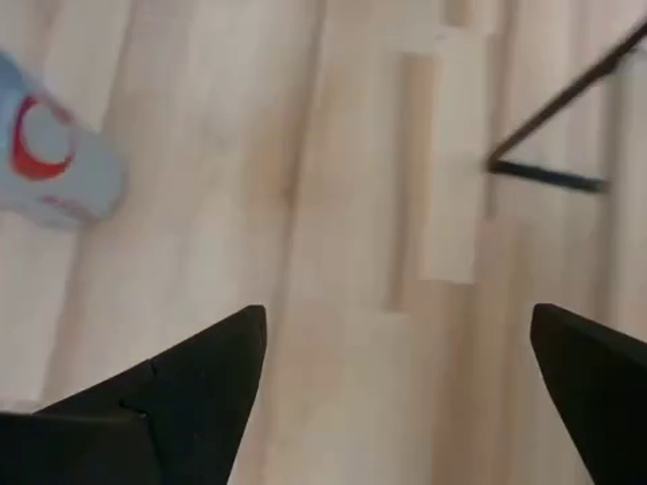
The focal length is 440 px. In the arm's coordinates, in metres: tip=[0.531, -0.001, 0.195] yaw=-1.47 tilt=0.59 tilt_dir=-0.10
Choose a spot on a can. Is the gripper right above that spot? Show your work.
Can: pixel (20, 156)
Where the gripper would land: (342, 333)
Error right in the image ≈ -0.153 m
Error up in the image ≈ 0.074 m
Image right, in the arm's axes = (cos(yaw), sin(yaw)) = (cos(-1.47), sin(-1.47)) = (0.101, -0.995)
Image up, in the arm's axes = (-sin(yaw), cos(yaw)) = (0.995, 0.101)
Move = error right × image right + error up × image up = -0.153 × (0.101, -0.995) + 0.074 × (0.995, 0.101) = (0.058, 0.160) m
Goal = tip + move = (0.531, -0.001) + (0.058, 0.160) = (0.589, 0.159) m
Distance to move = √(0.058² + 0.160²) = 0.170 m
Lined up (within 0.02 m)? 0.170 ≥ 0.02, so no
